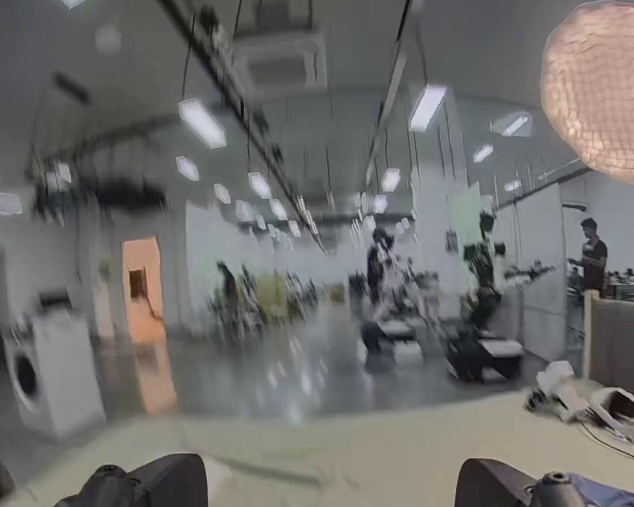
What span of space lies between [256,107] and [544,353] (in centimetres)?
744.0

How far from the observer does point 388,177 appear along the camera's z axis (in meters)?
8.169

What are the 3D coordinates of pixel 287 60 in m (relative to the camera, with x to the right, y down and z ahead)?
(-0.321, -2.063, 3.041)

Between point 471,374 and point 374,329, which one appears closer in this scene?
point 471,374

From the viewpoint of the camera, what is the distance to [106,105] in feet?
18.355

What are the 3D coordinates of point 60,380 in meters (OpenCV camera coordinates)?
(-1.942, 0.816, 1.751)

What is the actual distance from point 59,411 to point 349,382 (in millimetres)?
2566

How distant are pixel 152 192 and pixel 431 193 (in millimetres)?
6058

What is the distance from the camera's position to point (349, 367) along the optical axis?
3.395 metres

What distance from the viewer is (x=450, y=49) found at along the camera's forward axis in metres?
5.061

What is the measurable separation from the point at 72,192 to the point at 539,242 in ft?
27.911

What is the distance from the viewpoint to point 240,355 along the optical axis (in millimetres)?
4532

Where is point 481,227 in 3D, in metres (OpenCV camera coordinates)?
(1.537, -0.299, 2.771)

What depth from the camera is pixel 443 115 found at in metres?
6.329

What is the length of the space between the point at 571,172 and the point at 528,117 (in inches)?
84.59

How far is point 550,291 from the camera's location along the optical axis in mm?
2570

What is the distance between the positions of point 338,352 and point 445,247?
327.9cm

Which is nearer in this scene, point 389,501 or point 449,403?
point 389,501

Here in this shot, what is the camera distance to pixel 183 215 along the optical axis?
7.399 metres

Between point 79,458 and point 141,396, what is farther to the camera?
point 141,396

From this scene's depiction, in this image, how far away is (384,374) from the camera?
9.936ft

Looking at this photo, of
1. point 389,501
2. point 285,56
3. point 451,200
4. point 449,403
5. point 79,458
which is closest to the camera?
point 389,501

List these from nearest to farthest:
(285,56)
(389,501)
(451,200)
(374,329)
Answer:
(389,501) → (285,56) → (374,329) → (451,200)
